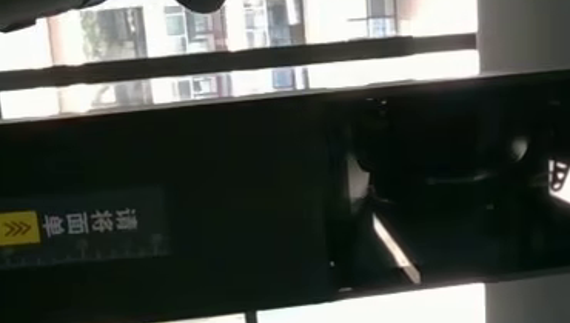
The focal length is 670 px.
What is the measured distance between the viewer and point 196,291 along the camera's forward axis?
0.492m

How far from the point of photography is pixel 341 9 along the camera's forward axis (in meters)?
2.771

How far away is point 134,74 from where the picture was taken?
2.797 meters

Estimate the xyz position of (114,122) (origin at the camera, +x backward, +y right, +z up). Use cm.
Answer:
(-46.4, -11.8, 2.8)

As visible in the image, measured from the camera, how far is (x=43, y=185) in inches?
18.58

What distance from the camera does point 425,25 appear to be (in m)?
2.790

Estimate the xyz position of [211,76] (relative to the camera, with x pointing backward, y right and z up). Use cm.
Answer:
(-281.5, -30.7, 36.3)

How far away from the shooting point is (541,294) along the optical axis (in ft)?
8.997

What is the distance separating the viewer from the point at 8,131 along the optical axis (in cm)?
46.4

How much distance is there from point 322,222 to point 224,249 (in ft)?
0.243

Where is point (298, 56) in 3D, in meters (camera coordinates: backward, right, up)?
(-2.803, 0.057, 0.447)

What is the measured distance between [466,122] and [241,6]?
2368 millimetres

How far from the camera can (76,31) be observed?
2.741 metres

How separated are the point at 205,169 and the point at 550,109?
0.258 m

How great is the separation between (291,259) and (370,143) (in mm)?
102

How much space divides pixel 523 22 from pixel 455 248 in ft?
7.814

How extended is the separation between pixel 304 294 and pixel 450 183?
0.445 feet

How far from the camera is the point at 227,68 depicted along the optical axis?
2.810 metres
